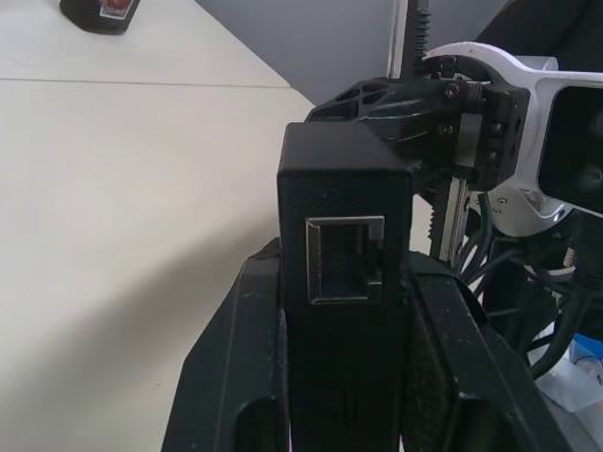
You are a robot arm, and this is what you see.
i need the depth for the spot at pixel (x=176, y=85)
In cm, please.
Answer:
~43.8 centimeters.
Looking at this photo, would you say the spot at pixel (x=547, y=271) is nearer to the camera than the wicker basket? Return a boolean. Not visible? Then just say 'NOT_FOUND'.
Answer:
NOT_FOUND
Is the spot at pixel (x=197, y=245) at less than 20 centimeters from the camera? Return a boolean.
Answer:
False
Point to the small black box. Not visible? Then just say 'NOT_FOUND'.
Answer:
(x=344, y=320)
